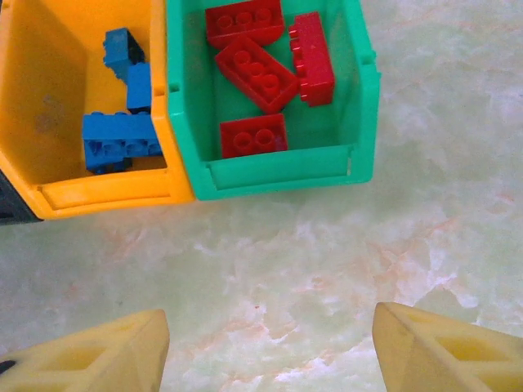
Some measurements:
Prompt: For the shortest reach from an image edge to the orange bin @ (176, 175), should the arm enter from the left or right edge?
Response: left

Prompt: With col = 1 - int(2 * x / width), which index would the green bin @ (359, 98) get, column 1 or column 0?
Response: column 0

